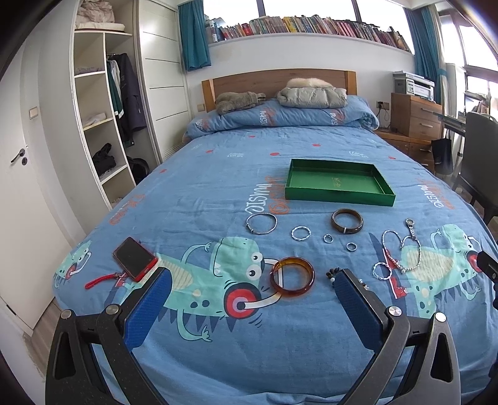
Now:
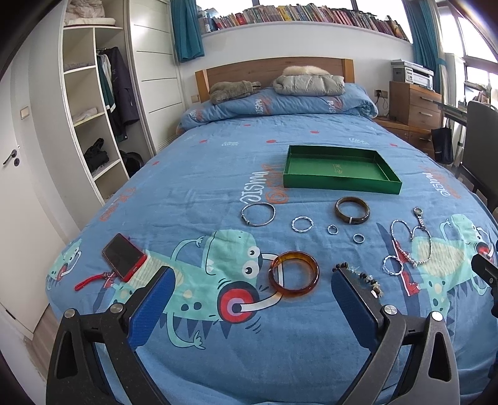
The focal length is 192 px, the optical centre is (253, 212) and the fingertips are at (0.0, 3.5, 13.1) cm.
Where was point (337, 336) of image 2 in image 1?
[330, 332]
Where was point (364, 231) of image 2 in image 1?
[357, 240]
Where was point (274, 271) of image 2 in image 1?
[275, 274]
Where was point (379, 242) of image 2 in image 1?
[371, 250]
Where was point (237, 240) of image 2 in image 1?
[242, 246]
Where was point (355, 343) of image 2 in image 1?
[346, 339]
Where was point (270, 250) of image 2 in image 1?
[271, 256]
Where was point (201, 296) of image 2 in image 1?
[209, 294]
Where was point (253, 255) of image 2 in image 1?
[256, 260]
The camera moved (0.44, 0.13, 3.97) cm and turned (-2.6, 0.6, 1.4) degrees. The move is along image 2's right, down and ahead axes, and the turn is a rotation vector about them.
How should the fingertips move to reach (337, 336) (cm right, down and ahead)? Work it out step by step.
In image 1: (330, 332)
Lens distortion: too large to triangulate
Depth by eye ~ 18.8 cm
Right of the camera ~ 10.6 cm
Down from the camera ~ 15.8 cm
Offset = (right, down, depth) - fingertips = (10.6, 15.8, 18.8) - (0.0, 3.5, 13.1) = (10.6, 12.3, 5.7) cm
Between the fingers? no
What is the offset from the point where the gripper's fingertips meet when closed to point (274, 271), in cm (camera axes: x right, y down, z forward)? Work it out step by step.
In image 1: (275, 274)
Lens distortion: small
Without the rotation = (275, 274) rotated by (2.6, -0.6, -1.4) degrees = (274, 264)
Disparity in y = 264 - 271 = -7 px, too small to triangulate
Depth by eye ~ 28.5 cm
Right of the camera ~ 3.3 cm
Down from the camera ~ 9.1 cm
Offset = (right, down, depth) - fingertips = (3.3, 9.1, 28.5) - (0.0, 3.5, 13.1) = (3.3, 5.6, 15.4) cm
Between the fingers? no
